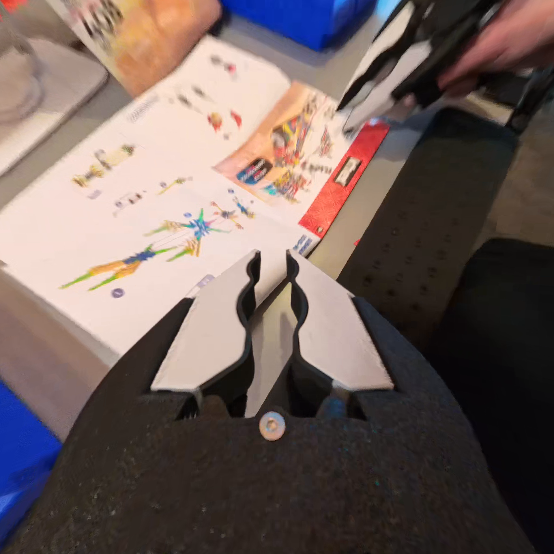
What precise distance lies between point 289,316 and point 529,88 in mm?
459

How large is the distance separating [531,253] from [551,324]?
9.3 centimetres

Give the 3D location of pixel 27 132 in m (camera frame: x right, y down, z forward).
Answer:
(-0.323, -0.187, 0.301)

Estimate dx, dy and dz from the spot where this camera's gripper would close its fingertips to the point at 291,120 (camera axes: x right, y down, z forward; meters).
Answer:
(0.018, -0.186, 0.147)

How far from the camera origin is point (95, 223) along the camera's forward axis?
9.67 inches

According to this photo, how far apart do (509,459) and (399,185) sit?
242 millimetres

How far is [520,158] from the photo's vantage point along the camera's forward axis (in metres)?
1.405

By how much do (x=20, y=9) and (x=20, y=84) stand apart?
0.672 feet

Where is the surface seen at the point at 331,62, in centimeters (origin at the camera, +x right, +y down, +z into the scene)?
(7.8, -30.7, 33.3)

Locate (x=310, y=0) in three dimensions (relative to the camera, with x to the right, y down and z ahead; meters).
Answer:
(0.042, -0.346, 0.291)

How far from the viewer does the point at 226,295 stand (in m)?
0.096

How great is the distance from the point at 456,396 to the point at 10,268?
405mm

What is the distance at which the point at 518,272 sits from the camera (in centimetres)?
20.8

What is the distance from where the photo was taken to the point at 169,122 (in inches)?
11.12

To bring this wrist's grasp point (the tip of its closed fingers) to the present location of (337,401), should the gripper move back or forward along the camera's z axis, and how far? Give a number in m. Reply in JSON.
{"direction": "back", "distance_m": 0.092}

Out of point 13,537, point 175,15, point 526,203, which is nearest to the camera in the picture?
point 13,537

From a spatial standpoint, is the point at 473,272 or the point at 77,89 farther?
the point at 77,89

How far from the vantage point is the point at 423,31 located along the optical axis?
227 millimetres

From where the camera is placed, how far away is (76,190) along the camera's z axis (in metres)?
0.253

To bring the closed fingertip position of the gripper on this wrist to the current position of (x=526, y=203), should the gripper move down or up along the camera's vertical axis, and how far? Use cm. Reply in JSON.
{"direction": "up", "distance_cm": 40.0}

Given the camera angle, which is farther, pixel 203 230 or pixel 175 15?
pixel 175 15

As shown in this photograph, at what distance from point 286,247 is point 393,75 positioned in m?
0.201

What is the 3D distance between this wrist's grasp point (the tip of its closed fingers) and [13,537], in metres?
0.310

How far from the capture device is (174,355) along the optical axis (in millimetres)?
72

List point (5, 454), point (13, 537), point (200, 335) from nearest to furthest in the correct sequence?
point (200, 335), point (5, 454), point (13, 537)

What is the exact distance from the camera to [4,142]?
29.7 centimetres

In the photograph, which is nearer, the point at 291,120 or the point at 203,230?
the point at 203,230
